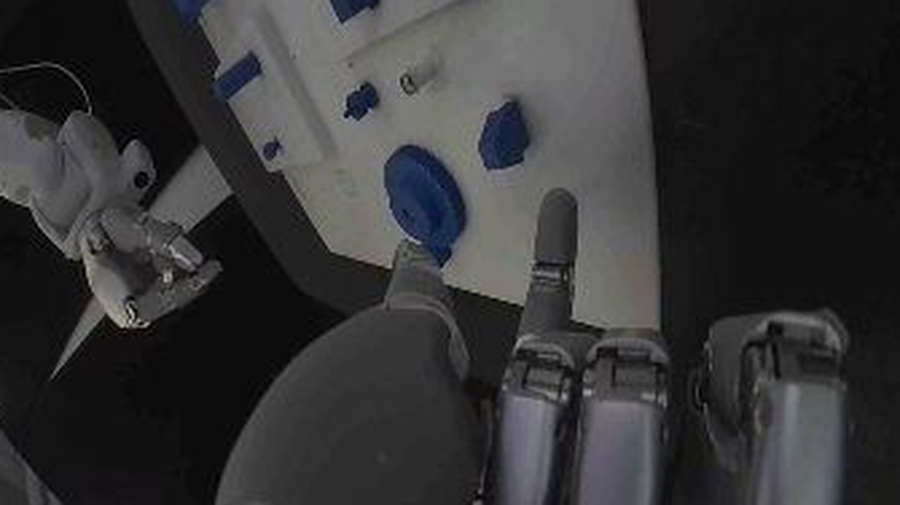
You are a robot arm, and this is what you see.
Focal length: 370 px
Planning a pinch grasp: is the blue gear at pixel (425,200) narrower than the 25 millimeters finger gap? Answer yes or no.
no
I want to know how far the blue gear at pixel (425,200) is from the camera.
22.2 centimeters
